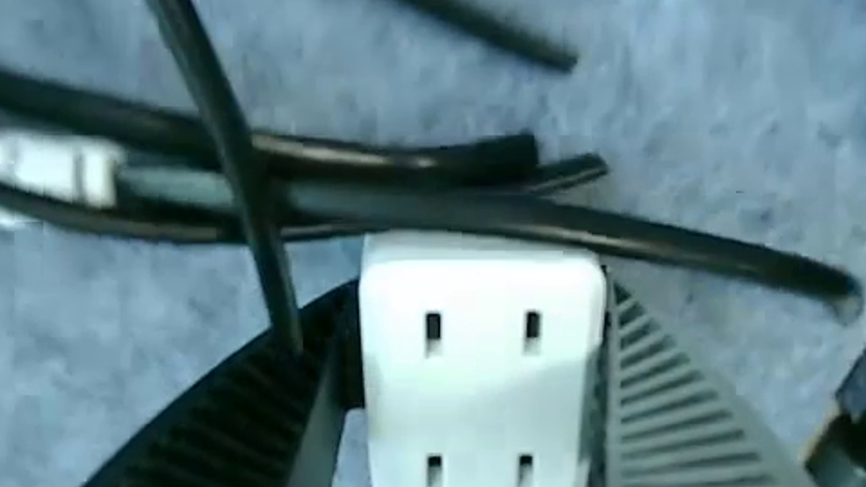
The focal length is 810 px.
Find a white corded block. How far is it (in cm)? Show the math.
Pixel: (480, 327)
Edge pixels: (367, 392), (582, 413)
Apparent span = sqrt((582 - 367)^2 + (413 - 392)^2) = 216 px
Actual span ≈ 3.0 cm
Depth = focal length * actual span / apparent span = 810 * 3.0 / 216 = 11.2 cm
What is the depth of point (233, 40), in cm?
10.5
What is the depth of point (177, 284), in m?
0.121
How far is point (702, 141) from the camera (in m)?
0.121
